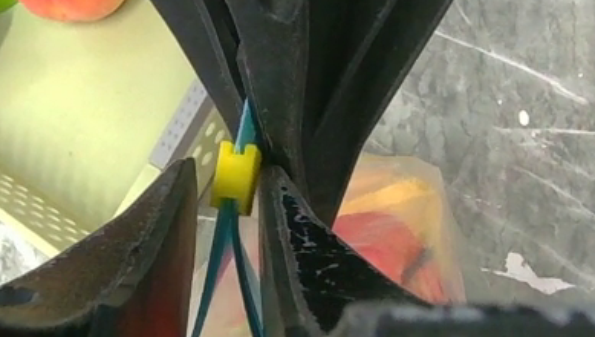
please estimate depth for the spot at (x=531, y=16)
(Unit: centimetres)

That's 37.8 cm.

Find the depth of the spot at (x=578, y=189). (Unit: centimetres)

It's about 35.2 cm away.

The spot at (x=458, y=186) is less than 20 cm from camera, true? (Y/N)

N

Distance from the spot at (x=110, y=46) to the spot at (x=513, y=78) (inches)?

roughly 10.4 in

